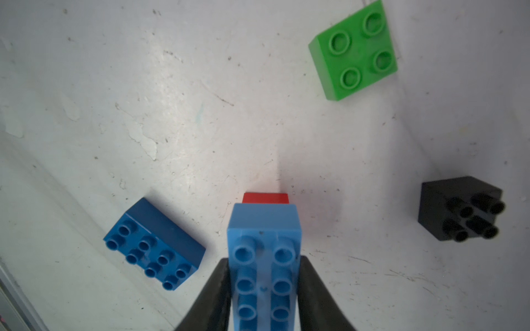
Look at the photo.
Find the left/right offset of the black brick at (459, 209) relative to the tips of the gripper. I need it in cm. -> Right 11.6 centimeters.
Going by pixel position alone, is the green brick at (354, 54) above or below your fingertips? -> Above.
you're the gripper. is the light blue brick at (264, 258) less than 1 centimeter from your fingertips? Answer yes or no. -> No.
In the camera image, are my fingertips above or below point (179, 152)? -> Below.
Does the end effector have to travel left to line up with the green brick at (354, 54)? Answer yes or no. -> No.
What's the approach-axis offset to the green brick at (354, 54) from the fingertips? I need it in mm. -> ~40 millimeters.
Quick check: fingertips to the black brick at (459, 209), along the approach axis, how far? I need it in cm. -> ~2.5 centimeters.
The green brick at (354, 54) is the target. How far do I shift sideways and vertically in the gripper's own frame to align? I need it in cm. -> Right 4.4 centimeters, up 9.1 centimeters.
